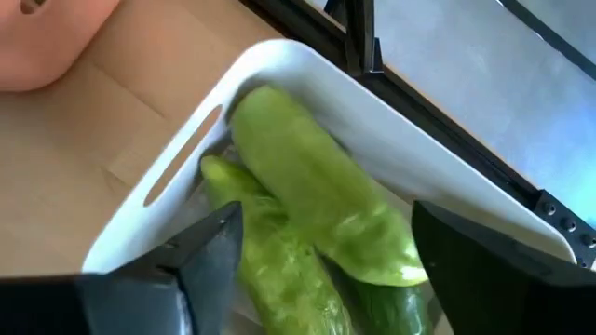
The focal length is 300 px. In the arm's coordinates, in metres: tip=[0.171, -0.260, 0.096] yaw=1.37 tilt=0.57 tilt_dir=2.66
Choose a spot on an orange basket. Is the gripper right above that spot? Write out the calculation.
Orange basket: at (48, 27)
Spot straight below the gripper: (304, 219)
Error right in the picture ≈ -0.129 m
Error up in the picture ≈ 0.094 m
Picture right, in the arm's axes = (cos(yaw), sin(yaw)) = (cos(1.37), sin(1.37)) = (0.199, 0.980)
Picture up, in the arm's axes = (-sin(yaw), cos(yaw)) = (-0.980, 0.199)
Move = error right · picture right + error up · picture up = -0.129 · (0.199, 0.980) + 0.094 · (-0.980, 0.199) = (-0.118, -0.108) m
Target = tip + move = (0.171, -0.260) + (-0.118, -0.108) = (0.053, -0.368) m
Distance to move = √((-0.118)² + (-0.108)²) = 0.160 m
Lined up (within 0.02 m)? 0.160 ≥ 0.02, so no
